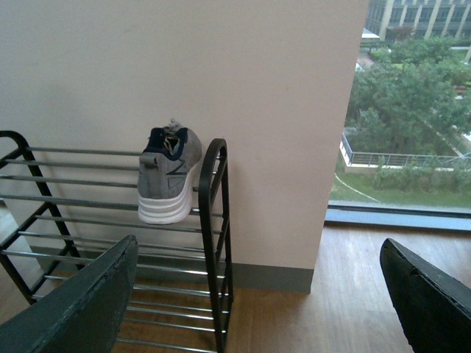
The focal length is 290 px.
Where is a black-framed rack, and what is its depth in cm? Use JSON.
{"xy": [72, 193], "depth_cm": 73.8}
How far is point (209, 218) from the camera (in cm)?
42.6
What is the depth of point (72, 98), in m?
0.591
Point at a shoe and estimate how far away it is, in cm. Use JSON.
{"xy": [169, 159], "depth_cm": 46.9}
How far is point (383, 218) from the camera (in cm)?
123.1
